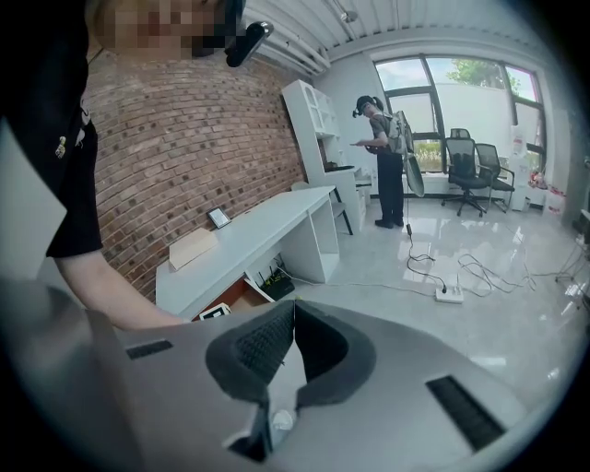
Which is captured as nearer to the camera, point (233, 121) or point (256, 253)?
point (256, 253)

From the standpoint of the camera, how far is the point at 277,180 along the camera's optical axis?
55.74 inches

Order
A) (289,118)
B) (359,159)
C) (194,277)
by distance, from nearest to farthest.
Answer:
(194,277), (289,118), (359,159)

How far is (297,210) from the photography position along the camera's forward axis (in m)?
0.771

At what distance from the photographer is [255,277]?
4.022ft

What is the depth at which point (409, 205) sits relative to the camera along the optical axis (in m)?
1.907

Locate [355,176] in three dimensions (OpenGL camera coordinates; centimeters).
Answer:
(70.8, 69.0, -144.5)

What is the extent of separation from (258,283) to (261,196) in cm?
82.0

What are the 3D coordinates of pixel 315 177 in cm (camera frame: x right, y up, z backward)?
(28.0, 74.6, -165.9)

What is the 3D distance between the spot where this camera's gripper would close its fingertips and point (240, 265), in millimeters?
428

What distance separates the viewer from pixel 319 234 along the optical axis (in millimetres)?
1342

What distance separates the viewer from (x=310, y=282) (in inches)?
49.55

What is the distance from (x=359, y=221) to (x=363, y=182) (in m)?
0.486

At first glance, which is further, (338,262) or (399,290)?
(338,262)

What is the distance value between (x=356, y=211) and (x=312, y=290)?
3.489ft

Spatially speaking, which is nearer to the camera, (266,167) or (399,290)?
(399,290)

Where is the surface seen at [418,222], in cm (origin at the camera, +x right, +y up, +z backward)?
(163.9, 18.8, -147.1)

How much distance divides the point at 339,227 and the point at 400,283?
3.534 feet

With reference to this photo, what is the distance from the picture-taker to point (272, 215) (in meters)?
0.818

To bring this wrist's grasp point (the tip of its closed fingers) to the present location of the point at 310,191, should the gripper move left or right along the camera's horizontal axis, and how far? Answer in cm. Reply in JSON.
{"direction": "right", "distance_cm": 14.5}

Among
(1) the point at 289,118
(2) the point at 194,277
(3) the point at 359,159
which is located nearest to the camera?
(2) the point at 194,277

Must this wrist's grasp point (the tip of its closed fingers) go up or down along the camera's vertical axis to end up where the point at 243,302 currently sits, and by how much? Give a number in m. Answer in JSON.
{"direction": "down", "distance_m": 0.261}

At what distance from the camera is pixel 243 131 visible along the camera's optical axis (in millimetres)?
1036

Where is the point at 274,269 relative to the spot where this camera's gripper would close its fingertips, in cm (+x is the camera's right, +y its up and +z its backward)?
(-18.6, -27.8, -127.4)

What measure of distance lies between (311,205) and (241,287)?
581 millimetres

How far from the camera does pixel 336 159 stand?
2.038m

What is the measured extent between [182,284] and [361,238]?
171.0 centimetres
